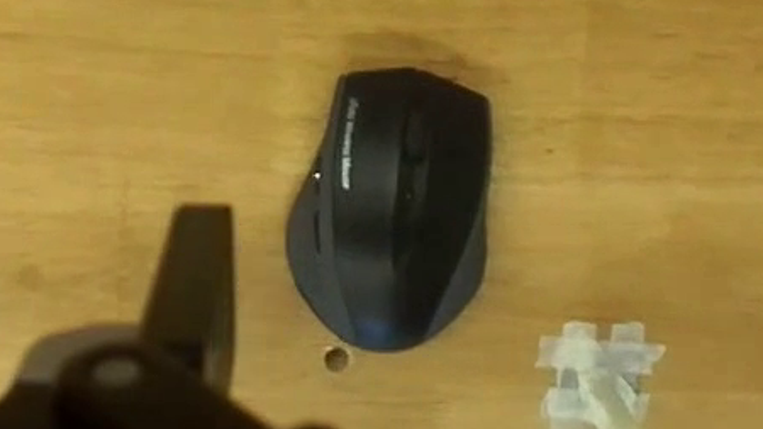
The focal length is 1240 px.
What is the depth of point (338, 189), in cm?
41.6
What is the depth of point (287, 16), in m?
0.42
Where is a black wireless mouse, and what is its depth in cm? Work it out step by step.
Location: (384, 241)
Endpoints: (380, 350), (395, 69)
Size in the image = √((395 − 380)² + (350 − 69)²) = 281 px
True size ≈ 10.0 cm
Depth = focal length × true size / size in the image = 1240 × 10.0 / 281 = 44.1 cm
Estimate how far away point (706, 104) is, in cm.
44.5
